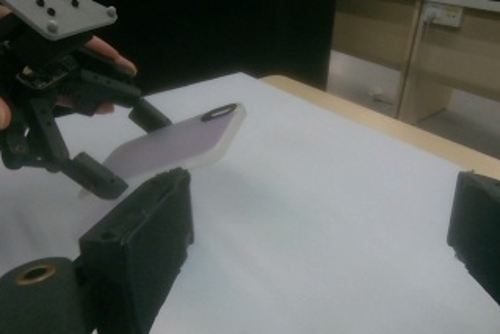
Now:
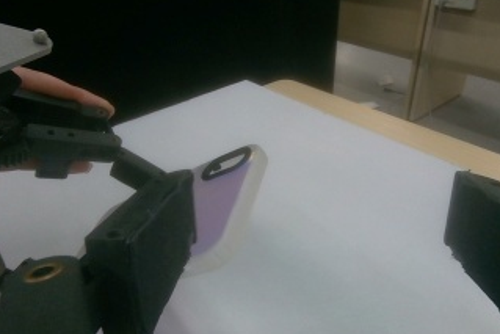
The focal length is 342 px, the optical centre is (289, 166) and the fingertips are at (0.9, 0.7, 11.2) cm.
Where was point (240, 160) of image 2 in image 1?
[227, 111]
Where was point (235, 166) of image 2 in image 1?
[223, 114]
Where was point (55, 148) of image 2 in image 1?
[96, 89]
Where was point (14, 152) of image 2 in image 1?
[68, 87]
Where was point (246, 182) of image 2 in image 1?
[230, 126]
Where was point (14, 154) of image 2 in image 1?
[68, 89]
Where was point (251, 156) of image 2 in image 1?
[236, 109]
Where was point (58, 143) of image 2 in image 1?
[99, 86]
